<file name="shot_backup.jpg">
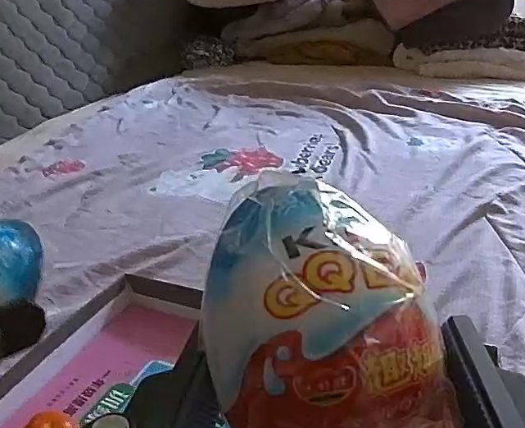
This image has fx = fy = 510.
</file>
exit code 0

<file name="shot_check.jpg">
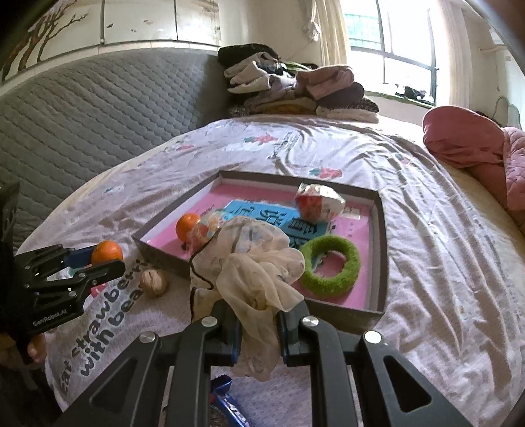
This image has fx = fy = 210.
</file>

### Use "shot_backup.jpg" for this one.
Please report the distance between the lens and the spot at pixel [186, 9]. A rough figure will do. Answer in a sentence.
I'd estimate 138 centimeters.

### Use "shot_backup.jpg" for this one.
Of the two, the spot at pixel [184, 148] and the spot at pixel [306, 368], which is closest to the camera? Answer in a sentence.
The spot at pixel [306, 368] is in front.

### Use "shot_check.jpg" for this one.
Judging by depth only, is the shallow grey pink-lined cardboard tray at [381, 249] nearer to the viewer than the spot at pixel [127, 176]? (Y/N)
Y

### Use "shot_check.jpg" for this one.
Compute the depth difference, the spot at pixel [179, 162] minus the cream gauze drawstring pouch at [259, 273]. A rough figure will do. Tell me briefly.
By about 47 centimeters.

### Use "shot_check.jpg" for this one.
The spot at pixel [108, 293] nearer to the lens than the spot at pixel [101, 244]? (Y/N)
N

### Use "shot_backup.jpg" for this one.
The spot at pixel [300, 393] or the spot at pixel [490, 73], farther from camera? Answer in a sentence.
The spot at pixel [490, 73] sits farther back.

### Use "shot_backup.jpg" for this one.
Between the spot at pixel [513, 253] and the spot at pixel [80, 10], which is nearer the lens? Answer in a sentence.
The nearer one is the spot at pixel [513, 253].

